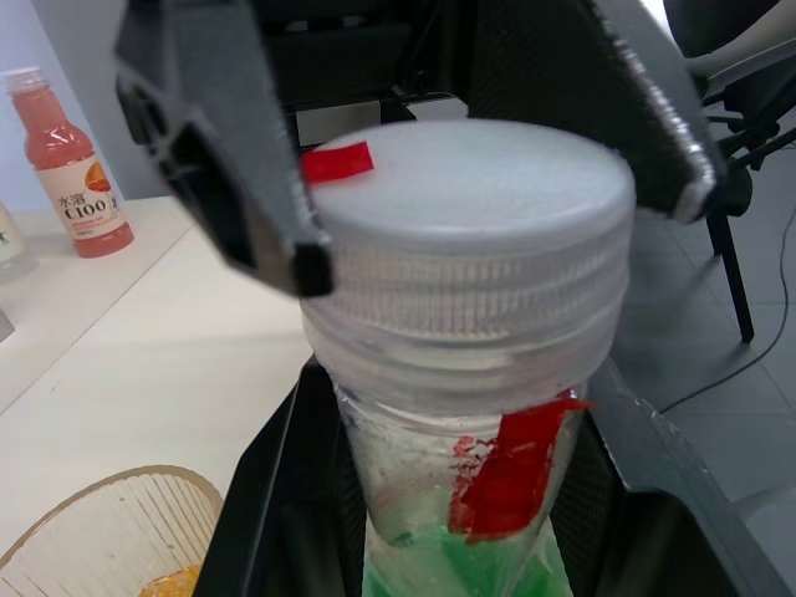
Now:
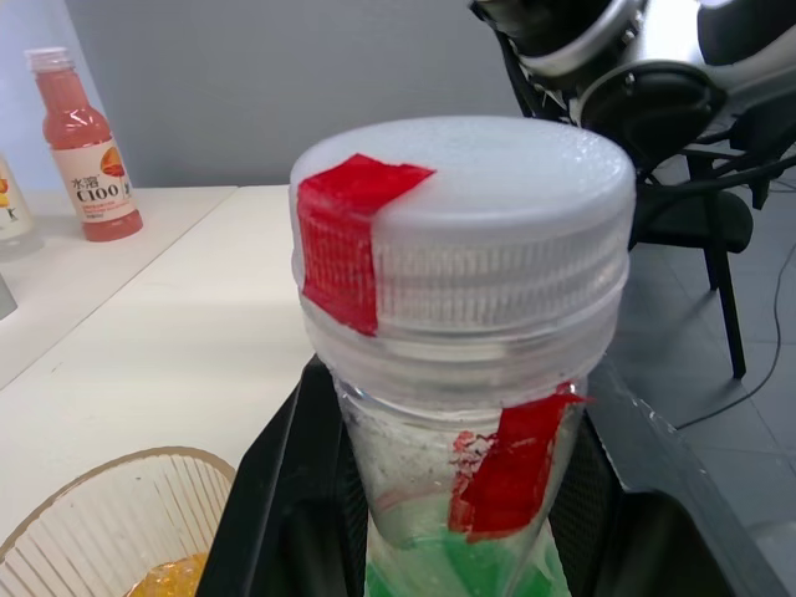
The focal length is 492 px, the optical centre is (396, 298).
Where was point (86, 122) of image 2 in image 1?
[67, 140]
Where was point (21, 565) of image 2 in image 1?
[8, 594]
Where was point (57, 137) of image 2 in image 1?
[40, 157]
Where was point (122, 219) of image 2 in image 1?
[112, 233]
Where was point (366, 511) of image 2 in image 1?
on the gripper
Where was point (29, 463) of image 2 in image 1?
[31, 485]
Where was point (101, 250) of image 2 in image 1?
[93, 266]
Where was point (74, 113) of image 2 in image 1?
[53, 132]
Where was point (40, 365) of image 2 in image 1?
[39, 386]
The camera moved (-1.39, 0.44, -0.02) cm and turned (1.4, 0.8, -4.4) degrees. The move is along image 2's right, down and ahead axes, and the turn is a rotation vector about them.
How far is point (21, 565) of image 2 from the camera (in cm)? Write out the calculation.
In image 1: (8, 594)
Lens distortion: small
With the camera's turn undone = (8, 594) rotated by (-1.4, -0.8, 4.4) degrees = (-32, 582)
Shift in x = -32 - 21 = -53 px
Pixels from centre = -32 - 396 = -428 px
Depth = (focal length * move right - pixels from centre * move ahead) / shift = (492 * (-1.39) - (-428) * (-0.02)) / (-53) = (-683.88 - 8.56) / (-53) = -692.44 / (-53) = 13.1 cm
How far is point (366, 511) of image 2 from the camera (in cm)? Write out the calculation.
In image 1: it moves with the camera, so can't triangulate
Depth by eye ~ 7.0 cm
